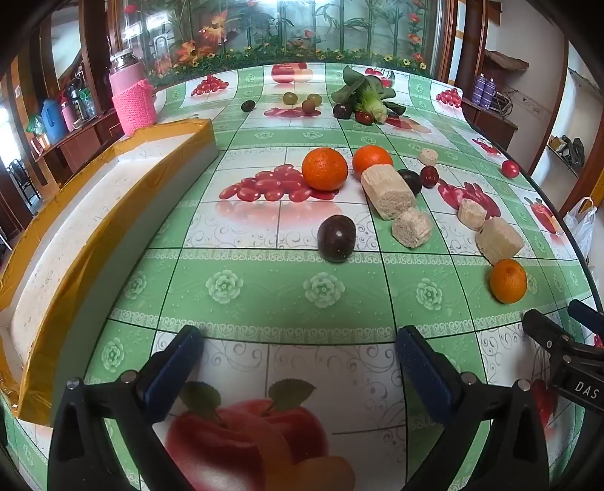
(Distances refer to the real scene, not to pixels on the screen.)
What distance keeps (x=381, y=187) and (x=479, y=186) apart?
177 millimetres

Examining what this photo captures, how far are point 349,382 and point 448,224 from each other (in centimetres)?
14.8

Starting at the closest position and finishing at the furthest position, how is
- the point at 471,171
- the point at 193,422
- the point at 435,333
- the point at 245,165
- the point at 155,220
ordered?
1. the point at 193,422
2. the point at 435,333
3. the point at 155,220
4. the point at 245,165
5. the point at 471,171

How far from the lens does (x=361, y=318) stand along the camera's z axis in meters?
0.118

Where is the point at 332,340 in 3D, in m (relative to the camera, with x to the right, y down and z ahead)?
(0.017, 0.040, 0.110)

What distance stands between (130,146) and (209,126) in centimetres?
14.7

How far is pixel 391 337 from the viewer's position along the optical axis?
110mm

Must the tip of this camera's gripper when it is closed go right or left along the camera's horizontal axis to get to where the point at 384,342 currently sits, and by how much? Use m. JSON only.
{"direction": "right", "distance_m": 0.045}

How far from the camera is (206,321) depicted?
116mm

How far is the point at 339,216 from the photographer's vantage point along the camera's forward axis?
131mm

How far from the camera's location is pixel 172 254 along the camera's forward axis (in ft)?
0.470

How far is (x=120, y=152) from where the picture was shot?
22.7cm

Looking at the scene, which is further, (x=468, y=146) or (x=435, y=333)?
(x=468, y=146)

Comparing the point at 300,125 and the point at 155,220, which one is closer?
the point at 155,220

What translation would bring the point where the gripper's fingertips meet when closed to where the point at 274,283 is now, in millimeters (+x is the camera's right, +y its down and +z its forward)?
(-13, -22, 0)

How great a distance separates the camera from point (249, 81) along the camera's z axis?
0.391 meters

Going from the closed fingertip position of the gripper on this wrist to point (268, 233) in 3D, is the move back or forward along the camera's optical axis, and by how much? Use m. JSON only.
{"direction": "forward", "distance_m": 0.023}

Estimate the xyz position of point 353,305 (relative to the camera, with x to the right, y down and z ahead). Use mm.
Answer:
(30, 24, 123)

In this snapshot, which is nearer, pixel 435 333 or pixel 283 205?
pixel 435 333

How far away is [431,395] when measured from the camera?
65 mm

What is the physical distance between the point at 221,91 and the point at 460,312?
1.849 feet

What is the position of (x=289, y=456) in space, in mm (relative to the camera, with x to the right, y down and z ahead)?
(-4, 87, 75)

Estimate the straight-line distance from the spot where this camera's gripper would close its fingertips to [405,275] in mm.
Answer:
72

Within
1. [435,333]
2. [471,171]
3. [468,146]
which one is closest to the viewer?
[435,333]

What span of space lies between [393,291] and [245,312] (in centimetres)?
8.5

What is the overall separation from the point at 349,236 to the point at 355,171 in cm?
8.2

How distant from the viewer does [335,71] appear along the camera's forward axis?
37.3cm
